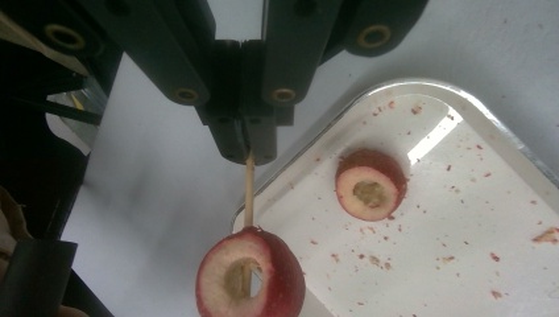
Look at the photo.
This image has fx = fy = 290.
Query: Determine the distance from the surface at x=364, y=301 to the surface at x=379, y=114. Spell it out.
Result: Eleven centimetres.
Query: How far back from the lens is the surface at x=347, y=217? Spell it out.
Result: Fifteen centimetres.
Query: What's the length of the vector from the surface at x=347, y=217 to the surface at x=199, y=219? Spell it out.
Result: Twelve centimetres.
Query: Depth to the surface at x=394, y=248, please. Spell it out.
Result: Fifteen centimetres.
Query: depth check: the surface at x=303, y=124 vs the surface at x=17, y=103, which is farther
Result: The surface at x=17, y=103.
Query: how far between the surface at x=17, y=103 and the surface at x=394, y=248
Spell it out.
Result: One hundred sixty-one centimetres.
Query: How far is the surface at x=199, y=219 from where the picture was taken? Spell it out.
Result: Twenty-two centimetres.
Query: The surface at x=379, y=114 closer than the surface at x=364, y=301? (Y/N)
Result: Y.
